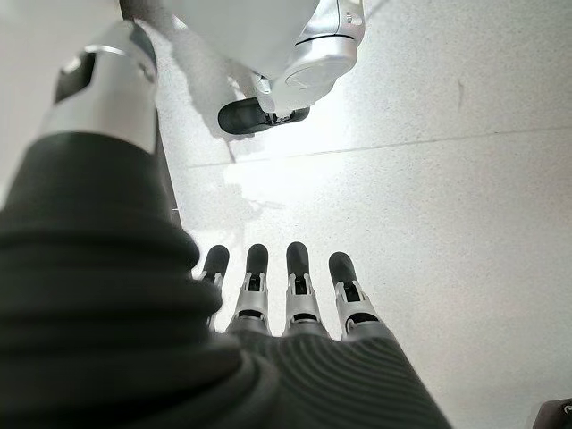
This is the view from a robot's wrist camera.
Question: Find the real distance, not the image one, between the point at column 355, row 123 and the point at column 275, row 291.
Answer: The real-world distance between the point at column 355, row 123 and the point at column 275, row 291 is approximately 17.1 in.

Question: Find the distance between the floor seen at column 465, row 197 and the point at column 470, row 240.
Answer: The segment joining the floor seen at column 465, row 197 and the point at column 470, row 240 has a length of 4.4 in.

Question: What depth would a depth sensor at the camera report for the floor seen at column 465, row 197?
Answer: Seen from the camera, the floor seen at column 465, row 197 lies at a depth of 23.2 in.

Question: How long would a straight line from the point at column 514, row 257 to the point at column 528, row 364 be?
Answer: The point at column 514, row 257 and the point at column 528, row 364 sit about 14.6 in from each other.

